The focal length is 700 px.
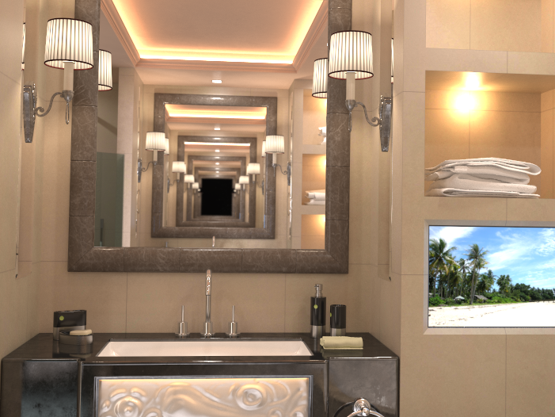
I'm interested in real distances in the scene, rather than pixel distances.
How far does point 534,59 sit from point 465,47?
41 cm

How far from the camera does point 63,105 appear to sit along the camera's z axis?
9.28 feet

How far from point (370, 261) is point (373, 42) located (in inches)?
36.1

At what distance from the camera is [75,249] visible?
110 inches

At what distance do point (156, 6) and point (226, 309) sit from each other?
1.26 m

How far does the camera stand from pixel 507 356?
97.3 inches

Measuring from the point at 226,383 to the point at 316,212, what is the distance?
843 mm

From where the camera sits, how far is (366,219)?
9.62ft

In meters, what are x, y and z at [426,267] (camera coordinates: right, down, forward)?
(0.52, 0.21, 2.45)

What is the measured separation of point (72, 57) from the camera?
2.50m

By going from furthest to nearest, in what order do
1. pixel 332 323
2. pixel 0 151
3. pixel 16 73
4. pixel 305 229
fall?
pixel 305 229
pixel 332 323
pixel 16 73
pixel 0 151

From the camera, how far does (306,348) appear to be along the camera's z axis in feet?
8.65

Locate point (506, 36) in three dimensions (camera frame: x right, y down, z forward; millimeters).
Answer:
(945, -708, 2864)

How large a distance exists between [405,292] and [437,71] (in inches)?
31.0

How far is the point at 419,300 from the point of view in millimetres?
2446

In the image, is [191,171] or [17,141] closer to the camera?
[17,141]

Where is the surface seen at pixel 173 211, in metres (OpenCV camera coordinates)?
(-0.42, 0.01, 2.84)

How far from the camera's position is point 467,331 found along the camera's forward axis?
2.47 m

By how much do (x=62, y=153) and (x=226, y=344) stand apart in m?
1.00

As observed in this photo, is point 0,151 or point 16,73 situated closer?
point 0,151

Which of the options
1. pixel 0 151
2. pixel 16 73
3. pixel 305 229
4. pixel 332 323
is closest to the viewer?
pixel 0 151

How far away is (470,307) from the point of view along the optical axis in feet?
8.14

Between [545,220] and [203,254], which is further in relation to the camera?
[203,254]
